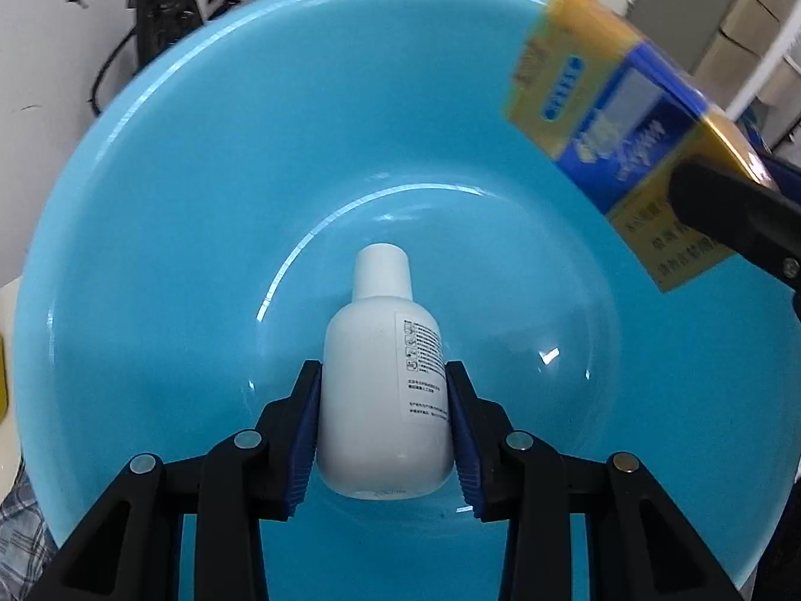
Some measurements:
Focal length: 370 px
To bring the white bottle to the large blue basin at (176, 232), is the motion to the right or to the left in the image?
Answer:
Left.
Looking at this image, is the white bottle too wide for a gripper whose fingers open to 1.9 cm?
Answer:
Yes.
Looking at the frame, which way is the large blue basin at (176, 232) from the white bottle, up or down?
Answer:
Up.
